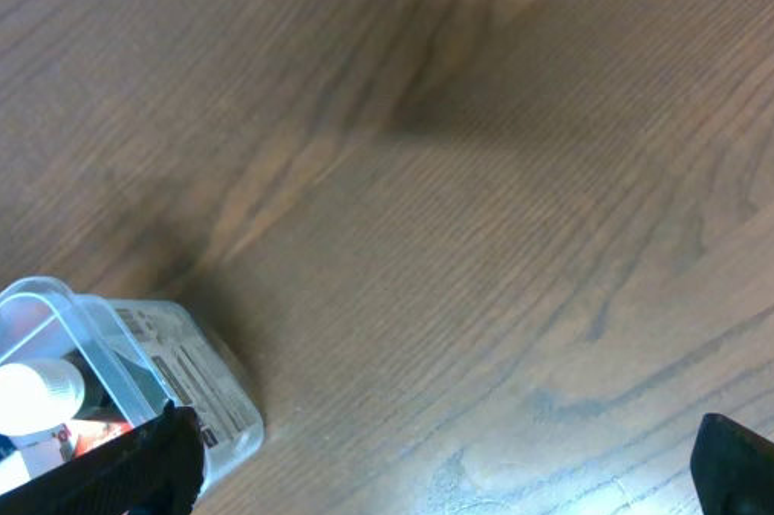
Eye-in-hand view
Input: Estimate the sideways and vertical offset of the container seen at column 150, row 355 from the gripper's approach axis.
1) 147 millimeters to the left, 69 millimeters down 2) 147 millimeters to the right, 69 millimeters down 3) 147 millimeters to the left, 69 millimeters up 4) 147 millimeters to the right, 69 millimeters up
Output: 1
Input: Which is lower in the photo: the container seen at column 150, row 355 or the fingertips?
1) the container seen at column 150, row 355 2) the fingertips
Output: 2
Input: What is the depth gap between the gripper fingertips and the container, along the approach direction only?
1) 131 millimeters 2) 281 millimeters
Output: 1
